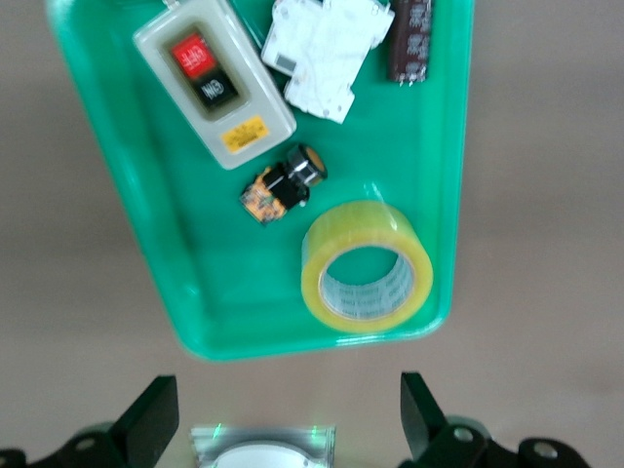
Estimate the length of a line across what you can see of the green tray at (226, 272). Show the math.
Physical span ≈ 26.7 cm
Edge pixels: (114, 179), (460, 179)
Span in the image = 460 − 114 = 346 px
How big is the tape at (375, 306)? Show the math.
Physical span ≈ 11.9 cm
Edge pixels: (367, 201), (367, 331)
Span in the image = 331 − 201 = 130 px
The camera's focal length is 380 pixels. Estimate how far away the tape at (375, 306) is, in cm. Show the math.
Depth = focal length × physical span / span in the image = 380 × 11.9 / 130 = 34.8 cm
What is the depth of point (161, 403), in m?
0.14
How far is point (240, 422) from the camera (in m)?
0.49
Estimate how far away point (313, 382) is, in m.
0.46
